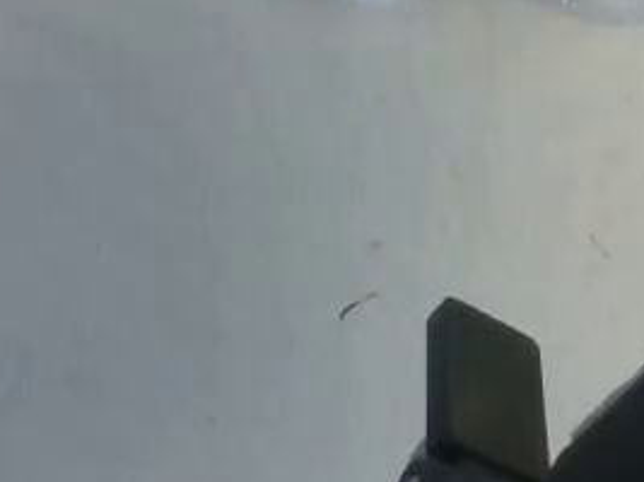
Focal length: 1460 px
**Question:** How far away does the spot at pixel (x=266, y=278) sit from the point where this was shot? Answer in a sentence.
**Answer:** The spot at pixel (x=266, y=278) lies at roughly 17.9 inches from the camera.

**Question:** If I drew a straight line from the spot at pixel (x=466, y=124) to the spot at pixel (x=10, y=345), how long would it be? Answer in a sentence.
**Answer:** Measured point to point, the spot at pixel (x=466, y=124) and the spot at pixel (x=10, y=345) are 6.6 inches apart.

**Question:** Distance, the spot at pixel (x=266, y=278) to the spot at pixel (x=283, y=218)? Answer in a sentence.
**Answer:** The segment joining the spot at pixel (x=266, y=278) and the spot at pixel (x=283, y=218) has a length of 1.0 inches.

**Question:** I want to know how far the spot at pixel (x=543, y=201) is from the camera. Answer in a sentence.
**Answer:** As far as I can tell, the spot at pixel (x=543, y=201) is 16.9 inches from the camera.

**Question:** How far apart, point to point, are the spot at pixel (x=155, y=112) and the spot at pixel (x=543, y=201)? Answer in a sentence.
**Answer:** The distance of the spot at pixel (x=155, y=112) from the spot at pixel (x=543, y=201) is about 4.5 inches.

